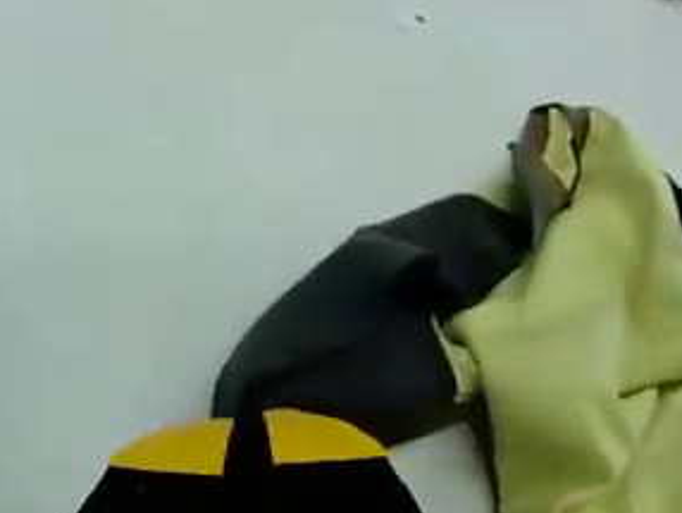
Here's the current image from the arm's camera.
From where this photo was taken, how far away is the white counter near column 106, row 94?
25.1 centimeters
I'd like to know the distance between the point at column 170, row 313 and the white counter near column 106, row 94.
14.4 centimeters
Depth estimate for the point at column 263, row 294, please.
20.7 centimeters
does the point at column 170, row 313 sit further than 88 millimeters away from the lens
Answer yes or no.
yes
